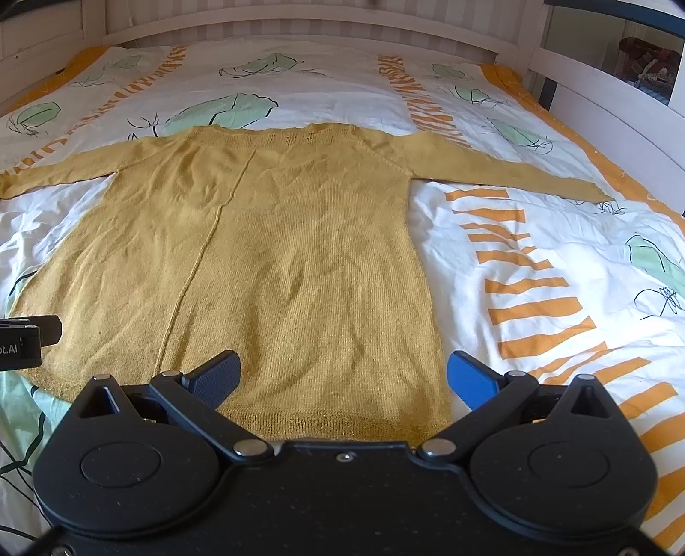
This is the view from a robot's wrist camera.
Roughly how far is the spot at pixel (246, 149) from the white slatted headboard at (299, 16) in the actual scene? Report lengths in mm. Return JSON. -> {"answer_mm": 1009}
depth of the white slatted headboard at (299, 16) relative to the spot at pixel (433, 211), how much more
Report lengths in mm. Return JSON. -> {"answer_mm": 593}
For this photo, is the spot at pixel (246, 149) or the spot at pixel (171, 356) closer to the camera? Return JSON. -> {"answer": "spot at pixel (171, 356)"}
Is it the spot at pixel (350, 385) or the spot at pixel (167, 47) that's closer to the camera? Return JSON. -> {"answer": "spot at pixel (350, 385)"}
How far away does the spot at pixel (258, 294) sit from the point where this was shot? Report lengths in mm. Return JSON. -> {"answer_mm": 231}
